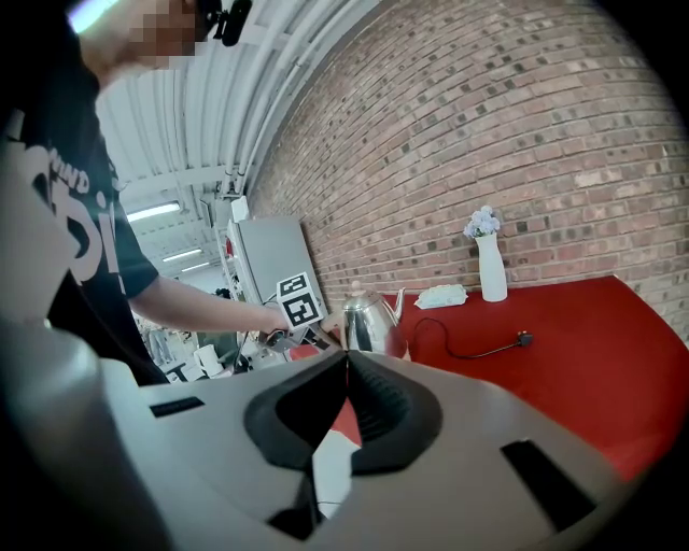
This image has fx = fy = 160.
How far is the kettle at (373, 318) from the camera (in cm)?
37.3
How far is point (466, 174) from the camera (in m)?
0.495
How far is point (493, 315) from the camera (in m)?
0.398
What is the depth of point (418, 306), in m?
0.643
